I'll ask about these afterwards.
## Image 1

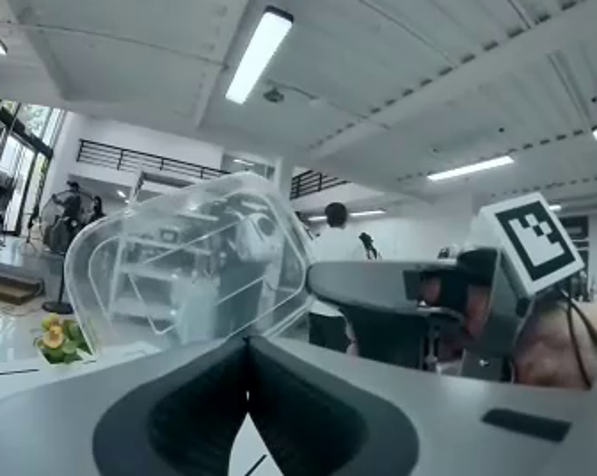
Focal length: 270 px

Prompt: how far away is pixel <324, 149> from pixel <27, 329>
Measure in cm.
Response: 424 cm

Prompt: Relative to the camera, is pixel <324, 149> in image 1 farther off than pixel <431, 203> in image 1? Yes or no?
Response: no

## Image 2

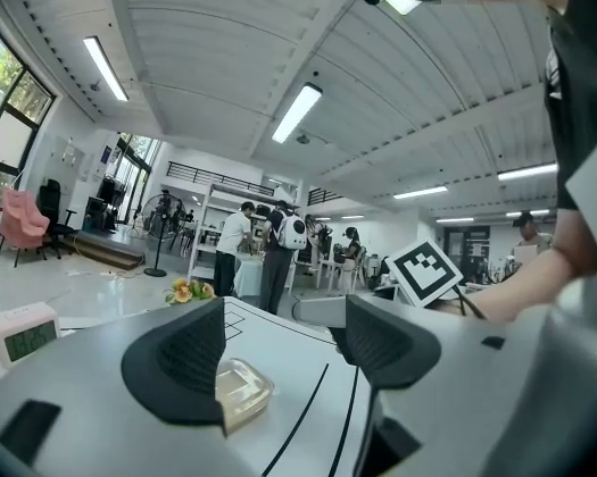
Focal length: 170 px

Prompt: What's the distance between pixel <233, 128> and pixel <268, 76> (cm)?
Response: 142 cm

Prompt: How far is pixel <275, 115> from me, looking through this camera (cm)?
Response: 215 cm

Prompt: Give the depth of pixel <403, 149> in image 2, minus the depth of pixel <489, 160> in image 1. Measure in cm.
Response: -67 cm

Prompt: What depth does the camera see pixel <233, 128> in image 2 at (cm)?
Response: 258 cm

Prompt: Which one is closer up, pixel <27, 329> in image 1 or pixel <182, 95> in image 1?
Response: pixel <27, 329> in image 1

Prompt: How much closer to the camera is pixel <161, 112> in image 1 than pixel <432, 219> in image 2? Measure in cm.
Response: 168 cm

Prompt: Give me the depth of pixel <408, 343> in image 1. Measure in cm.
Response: 18 cm

